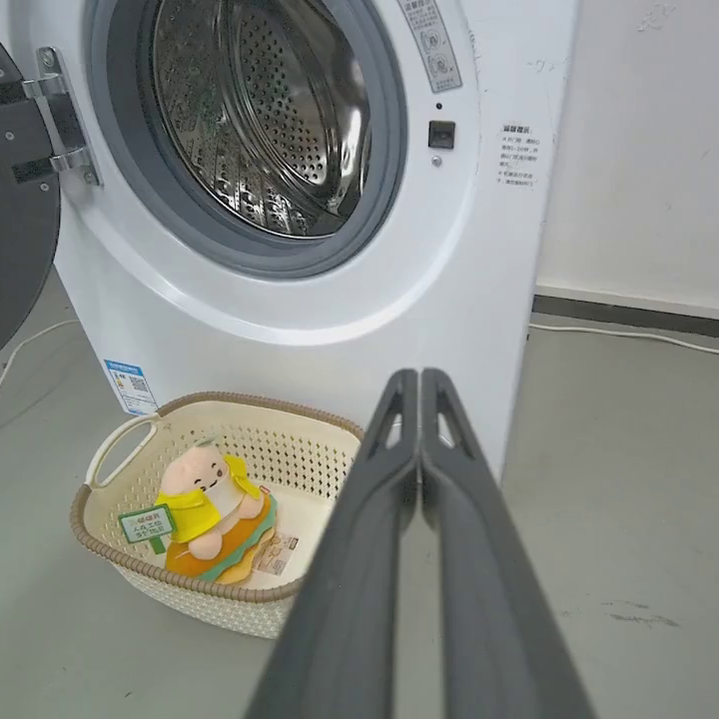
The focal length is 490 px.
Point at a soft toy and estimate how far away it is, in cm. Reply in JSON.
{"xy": [222, 507], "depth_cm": 55.6}
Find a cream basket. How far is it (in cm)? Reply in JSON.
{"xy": [293, 440], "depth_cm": 65.3}
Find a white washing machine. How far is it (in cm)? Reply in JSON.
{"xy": [275, 156], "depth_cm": 80.3}
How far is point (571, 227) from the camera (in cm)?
95.9
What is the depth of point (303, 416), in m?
0.628
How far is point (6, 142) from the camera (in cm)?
47.3
